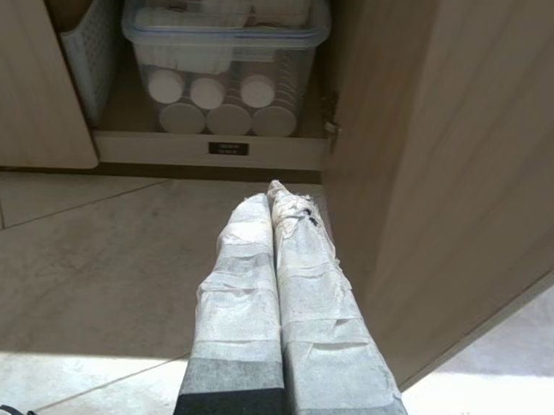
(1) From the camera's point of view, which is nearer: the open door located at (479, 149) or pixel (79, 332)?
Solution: When the open door located at (479, 149) and pixel (79, 332) are compared by distance to the camera, the closer is the open door located at (479, 149).
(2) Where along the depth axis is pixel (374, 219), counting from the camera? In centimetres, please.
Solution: The camera is separated from pixel (374, 219) by 60.4 cm.
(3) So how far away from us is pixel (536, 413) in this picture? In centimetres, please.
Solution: Looking through the camera, pixel (536, 413) is about 72.6 cm away.
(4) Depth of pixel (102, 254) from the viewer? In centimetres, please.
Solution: Looking through the camera, pixel (102, 254) is about 79.2 cm away.
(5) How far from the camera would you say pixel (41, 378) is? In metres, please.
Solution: In this image, the depth of pixel (41, 378) is roughly 0.661 m.
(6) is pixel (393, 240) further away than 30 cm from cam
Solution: Yes.
